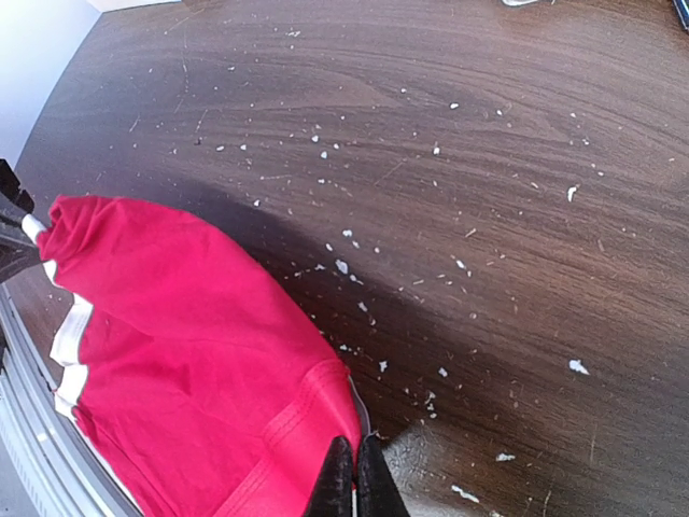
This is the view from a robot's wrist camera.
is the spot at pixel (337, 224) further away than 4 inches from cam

yes

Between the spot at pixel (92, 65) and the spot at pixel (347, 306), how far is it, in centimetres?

49 centimetres

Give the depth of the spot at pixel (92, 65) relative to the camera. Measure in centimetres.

36 centimetres

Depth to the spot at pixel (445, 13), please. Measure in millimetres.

172 millimetres

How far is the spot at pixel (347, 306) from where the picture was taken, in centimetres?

15 centimetres

